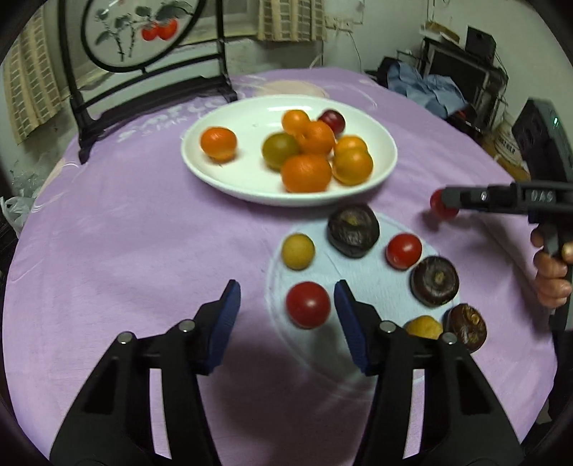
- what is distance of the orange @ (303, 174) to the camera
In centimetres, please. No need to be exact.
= 17
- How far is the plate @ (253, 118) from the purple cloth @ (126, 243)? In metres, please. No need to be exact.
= 0.25
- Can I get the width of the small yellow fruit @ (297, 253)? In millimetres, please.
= 24
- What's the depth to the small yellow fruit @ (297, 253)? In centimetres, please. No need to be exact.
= 15
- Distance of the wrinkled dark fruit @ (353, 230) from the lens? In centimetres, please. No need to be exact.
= 16
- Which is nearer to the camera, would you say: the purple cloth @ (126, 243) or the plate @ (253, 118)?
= purple cloth
